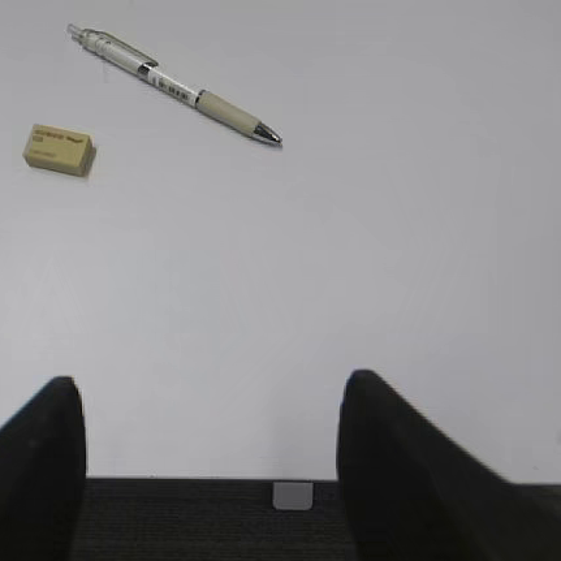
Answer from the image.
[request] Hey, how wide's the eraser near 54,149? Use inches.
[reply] 0.9
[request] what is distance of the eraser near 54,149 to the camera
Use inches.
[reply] 13.8
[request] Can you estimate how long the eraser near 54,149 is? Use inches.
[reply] 1.3
